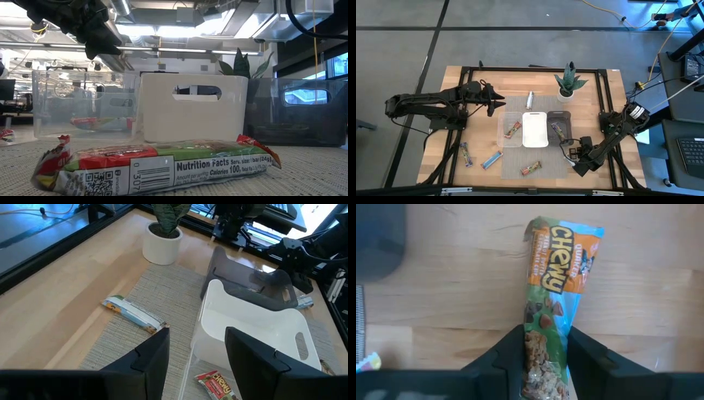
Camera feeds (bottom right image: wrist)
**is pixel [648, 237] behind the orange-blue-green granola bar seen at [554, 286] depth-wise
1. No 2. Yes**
2

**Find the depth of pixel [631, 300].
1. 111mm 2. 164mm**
1

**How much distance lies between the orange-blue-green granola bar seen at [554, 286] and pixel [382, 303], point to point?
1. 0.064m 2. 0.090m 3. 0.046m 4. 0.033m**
2

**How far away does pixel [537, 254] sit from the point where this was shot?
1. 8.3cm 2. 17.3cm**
1

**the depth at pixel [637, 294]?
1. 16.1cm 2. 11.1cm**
2

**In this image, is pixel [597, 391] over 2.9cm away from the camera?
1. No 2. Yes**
2

